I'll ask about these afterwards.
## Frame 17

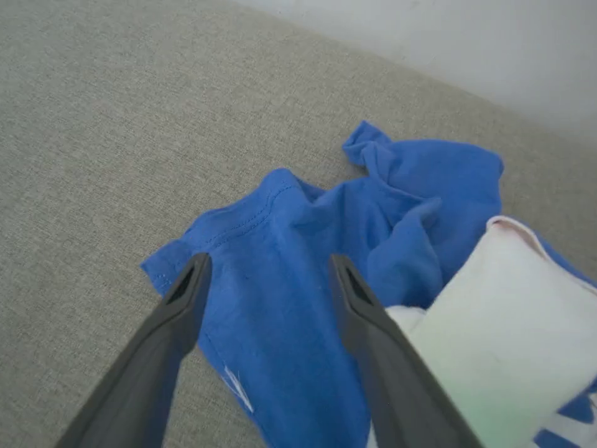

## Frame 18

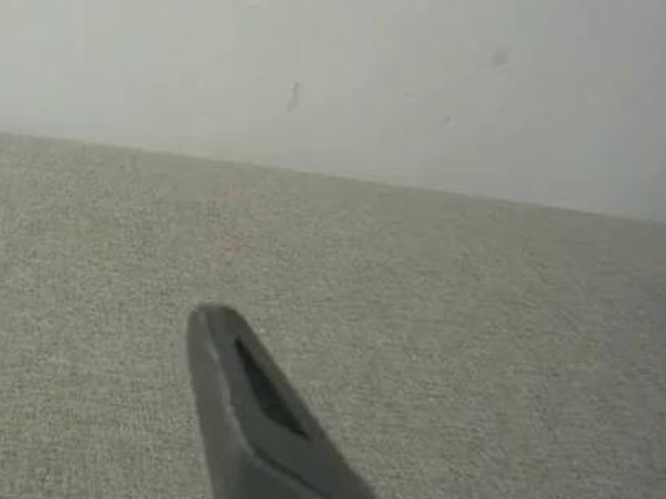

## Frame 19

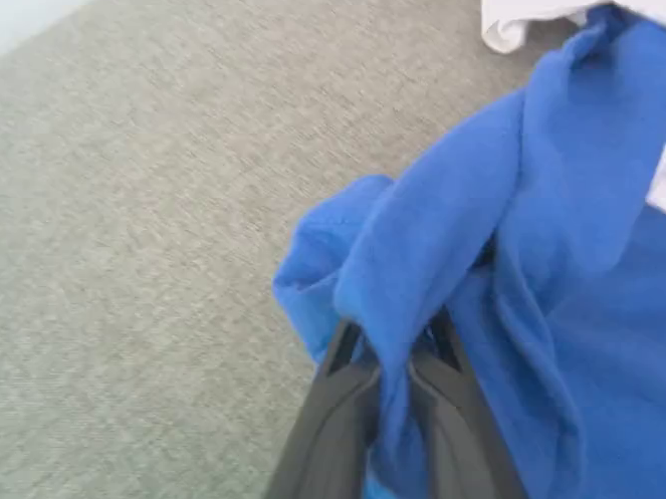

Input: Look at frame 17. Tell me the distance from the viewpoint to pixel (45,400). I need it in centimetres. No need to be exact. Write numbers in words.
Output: Fourteen centimetres
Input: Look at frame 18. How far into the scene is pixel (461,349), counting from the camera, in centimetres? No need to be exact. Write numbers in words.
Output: Thirty-two centimetres
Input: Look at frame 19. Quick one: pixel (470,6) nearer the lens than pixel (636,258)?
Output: Nope
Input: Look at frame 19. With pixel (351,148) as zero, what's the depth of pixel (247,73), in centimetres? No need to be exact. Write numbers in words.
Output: Three centimetres
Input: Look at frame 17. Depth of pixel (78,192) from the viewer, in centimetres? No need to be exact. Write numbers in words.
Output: Eighteen centimetres
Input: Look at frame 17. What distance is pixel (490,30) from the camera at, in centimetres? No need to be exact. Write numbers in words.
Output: Thirty-three centimetres
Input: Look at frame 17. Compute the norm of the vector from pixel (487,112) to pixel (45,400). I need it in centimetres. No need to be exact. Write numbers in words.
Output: Thirty-eight centimetres
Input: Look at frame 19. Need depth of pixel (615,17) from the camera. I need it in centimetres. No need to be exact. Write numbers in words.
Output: Sixteen centimetres
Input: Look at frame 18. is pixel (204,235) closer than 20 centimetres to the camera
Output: Nope
